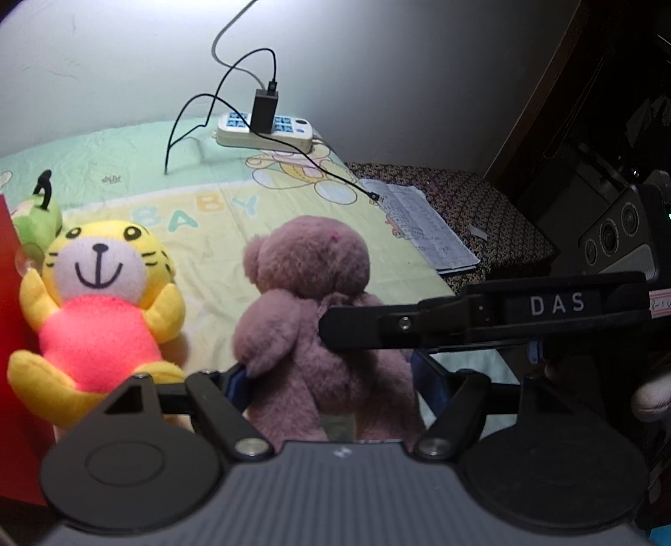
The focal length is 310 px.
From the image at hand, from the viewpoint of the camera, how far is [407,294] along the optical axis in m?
0.358

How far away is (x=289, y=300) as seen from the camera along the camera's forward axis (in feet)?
0.461

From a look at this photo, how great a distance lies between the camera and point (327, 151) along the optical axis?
54.0cm

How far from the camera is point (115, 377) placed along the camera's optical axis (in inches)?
5.67

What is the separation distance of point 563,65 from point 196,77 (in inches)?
48.65

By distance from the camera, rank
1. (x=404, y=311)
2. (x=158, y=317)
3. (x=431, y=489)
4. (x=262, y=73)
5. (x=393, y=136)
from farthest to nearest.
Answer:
1. (x=393, y=136)
2. (x=262, y=73)
3. (x=158, y=317)
4. (x=404, y=311)
5. (x=431, y=489)

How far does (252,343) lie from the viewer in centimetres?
12.3

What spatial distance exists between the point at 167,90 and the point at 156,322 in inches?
19.23

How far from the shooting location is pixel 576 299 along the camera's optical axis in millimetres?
79

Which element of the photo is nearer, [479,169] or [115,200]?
[115,200]

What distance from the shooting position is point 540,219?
2132 mm

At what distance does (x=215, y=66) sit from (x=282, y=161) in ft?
0.833

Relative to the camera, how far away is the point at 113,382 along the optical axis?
0.142 m

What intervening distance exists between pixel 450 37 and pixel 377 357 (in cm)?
86.2

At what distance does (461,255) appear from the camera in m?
0.660

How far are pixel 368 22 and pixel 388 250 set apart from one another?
0.532m

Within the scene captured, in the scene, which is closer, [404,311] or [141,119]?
[404,311]

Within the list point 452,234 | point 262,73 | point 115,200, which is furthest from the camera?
point 452,234

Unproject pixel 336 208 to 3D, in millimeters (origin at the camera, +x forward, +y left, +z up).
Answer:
(430, 11, 101)

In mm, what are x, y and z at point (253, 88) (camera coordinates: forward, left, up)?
(527, 185, 387)

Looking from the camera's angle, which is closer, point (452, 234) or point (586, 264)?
point (586, 264)

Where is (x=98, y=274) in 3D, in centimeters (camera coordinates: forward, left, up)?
(16.4, 16.9, 0.4)

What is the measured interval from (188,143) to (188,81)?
0.481 feet
